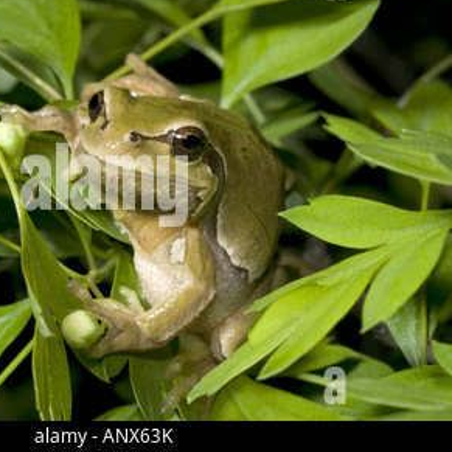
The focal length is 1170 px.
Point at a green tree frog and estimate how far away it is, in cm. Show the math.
Position in the image: (196, 247)
Opposite edges: (137, 58), (218, 359)
Size in pixels = √((218 - 137)² + (359 - 58)²) = 312 px
Real size ≈ 3.6 cm
Depth = focal length · real size / size in pixels = 1170 · 3.6 / 312 = 13.5 cm
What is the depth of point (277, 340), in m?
0.108
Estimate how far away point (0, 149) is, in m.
0.118
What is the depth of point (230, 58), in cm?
14.8
